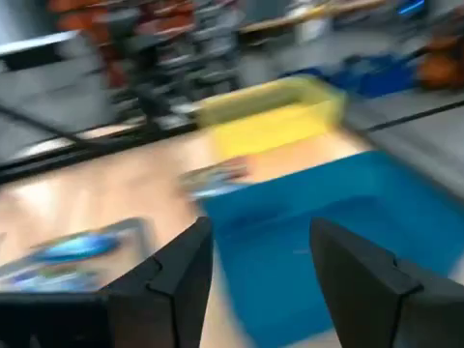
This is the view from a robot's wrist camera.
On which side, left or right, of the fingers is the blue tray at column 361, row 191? right
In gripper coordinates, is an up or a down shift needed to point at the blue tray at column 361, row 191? down
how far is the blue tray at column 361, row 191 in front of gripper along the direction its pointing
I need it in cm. 32.5
